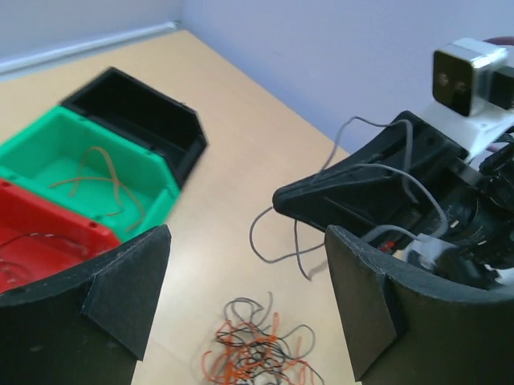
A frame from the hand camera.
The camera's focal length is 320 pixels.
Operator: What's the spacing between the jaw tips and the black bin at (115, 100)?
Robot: About 43.8 cm.
